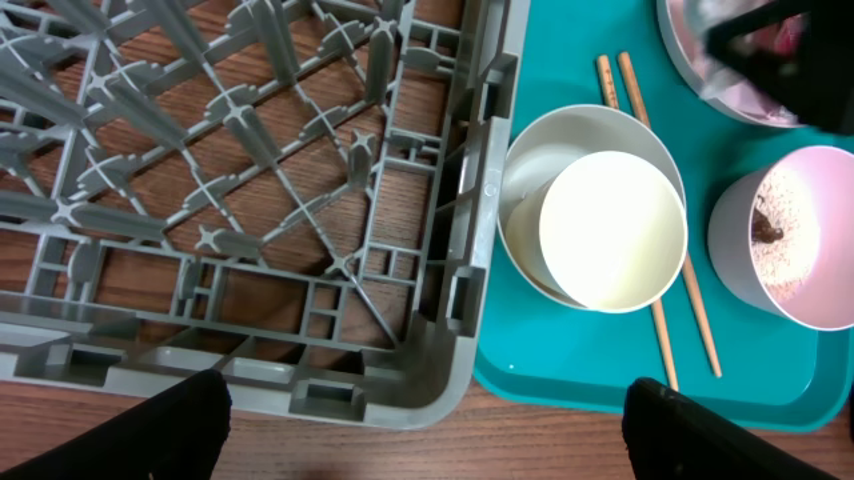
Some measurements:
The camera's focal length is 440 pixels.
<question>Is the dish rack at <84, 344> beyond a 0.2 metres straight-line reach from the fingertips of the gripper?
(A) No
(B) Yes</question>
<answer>(A)</answer>
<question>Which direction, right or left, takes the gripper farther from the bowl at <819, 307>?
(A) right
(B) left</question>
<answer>(B)</answer>
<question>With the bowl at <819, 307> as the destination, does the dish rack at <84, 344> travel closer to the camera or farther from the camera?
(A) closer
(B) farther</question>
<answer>(B)</answer>
